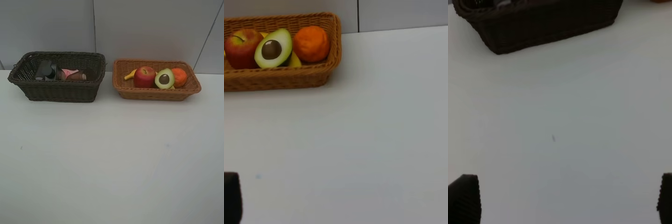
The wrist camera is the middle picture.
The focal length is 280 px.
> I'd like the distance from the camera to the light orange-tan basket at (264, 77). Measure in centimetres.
The camera is 51cm from the light orange-tan basket at (264, 77).
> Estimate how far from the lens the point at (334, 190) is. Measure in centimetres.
41cm or so.
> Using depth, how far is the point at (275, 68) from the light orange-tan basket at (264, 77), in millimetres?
I get 24mm.
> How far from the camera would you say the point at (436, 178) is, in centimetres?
It's roughly 41cm from the lens.
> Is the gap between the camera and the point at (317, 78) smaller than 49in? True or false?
true
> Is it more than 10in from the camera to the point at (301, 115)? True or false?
true
